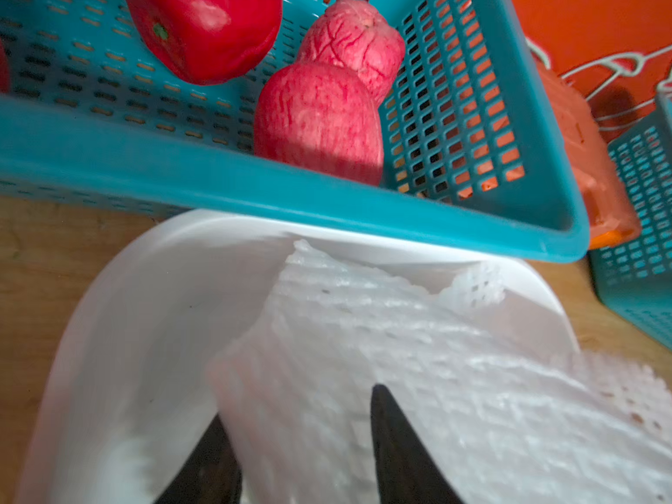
1. Going by the picture, should the teal basket @ <660, 277> be shifted right or left to make it more off-centre?
[1] right
[2] left
1
2. Which way should I slide the picture under the crop box to centre the teal basket @ <660, 277>, left or right?
[1] right
[2] left
2
